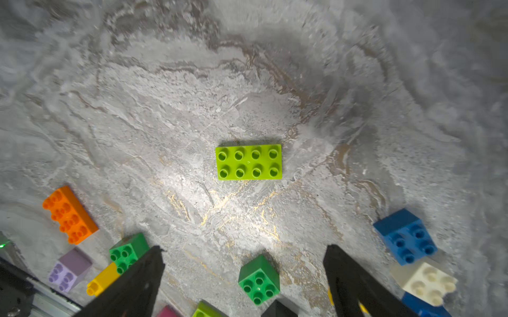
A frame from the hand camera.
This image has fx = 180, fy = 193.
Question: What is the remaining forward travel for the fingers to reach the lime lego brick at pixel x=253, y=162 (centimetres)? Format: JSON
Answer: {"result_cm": 8.8}

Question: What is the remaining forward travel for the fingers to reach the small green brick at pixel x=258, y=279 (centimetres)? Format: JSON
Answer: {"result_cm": 4.8}

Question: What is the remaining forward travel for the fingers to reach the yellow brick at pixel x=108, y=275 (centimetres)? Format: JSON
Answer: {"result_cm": 6.1}

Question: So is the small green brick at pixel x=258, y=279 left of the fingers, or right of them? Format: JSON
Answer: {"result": "right"}

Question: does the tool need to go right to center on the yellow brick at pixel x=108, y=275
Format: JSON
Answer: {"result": false}

